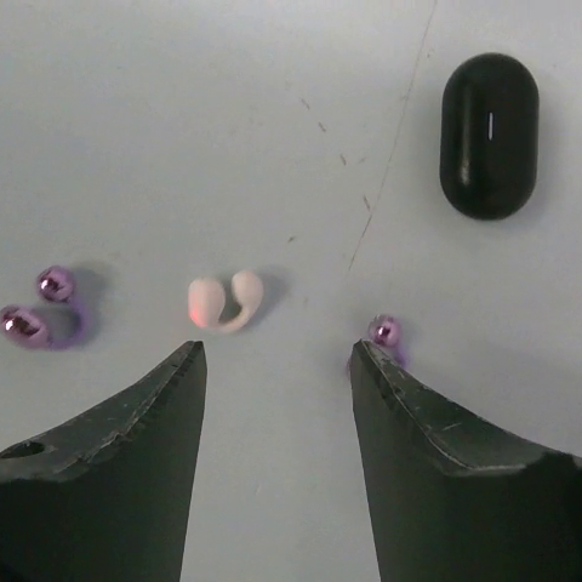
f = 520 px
Moving straight along its axis, the tool tip reaches the level of the white earbud seen at x=205, y=287 after 1.6 inches.
The lateral move that lines the hand up with the white earbud seen at x=205, y=287 is 1.1 inches to the left.
